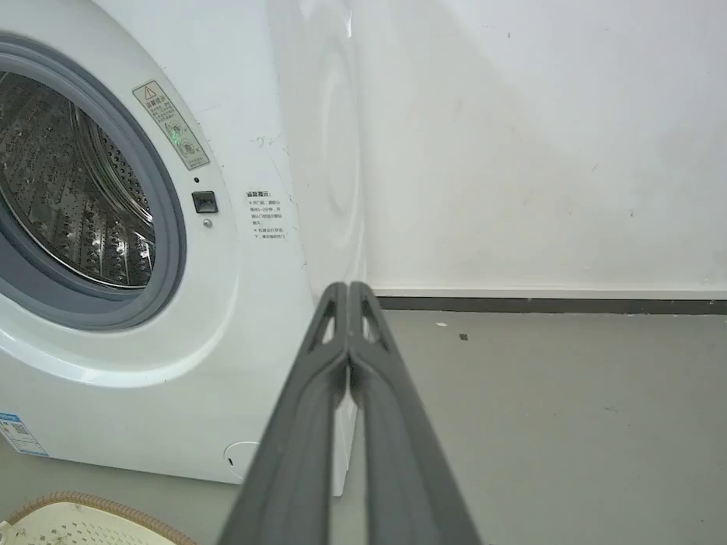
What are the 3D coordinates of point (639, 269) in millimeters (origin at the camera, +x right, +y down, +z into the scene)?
(609, -7, 871)

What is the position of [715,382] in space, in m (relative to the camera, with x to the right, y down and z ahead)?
(0.664, 0.208, 0.735)

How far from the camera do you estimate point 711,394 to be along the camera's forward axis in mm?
714

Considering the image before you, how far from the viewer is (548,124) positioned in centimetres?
75.6

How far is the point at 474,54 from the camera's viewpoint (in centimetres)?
71.2

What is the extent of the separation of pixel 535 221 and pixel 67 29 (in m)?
0.831

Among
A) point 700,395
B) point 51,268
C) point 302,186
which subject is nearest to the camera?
point 302,186

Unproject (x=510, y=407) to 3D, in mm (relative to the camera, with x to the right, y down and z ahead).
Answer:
(271, 250, 725)

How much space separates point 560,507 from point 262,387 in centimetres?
47.1

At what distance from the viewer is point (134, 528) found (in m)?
0.428

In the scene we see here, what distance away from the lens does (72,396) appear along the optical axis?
0.525 metres

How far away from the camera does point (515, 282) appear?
3.004ft

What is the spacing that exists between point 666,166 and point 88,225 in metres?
1.049

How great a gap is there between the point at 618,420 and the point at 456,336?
0.338 meters

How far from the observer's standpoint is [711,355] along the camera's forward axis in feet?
2.607

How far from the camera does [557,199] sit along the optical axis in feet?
2.687

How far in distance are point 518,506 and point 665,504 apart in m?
0.209

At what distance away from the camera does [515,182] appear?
812mm

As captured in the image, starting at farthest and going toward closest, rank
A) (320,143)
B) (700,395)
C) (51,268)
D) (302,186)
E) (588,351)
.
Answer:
(588,351)
(700,395)
(51,268)
(320,143)
(302,186)

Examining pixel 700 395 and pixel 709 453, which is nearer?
pixel 709 453

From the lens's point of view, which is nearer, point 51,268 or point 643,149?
point 51,268

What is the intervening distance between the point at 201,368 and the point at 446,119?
0.640m

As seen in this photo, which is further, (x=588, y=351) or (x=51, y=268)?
(x=588, y=351)
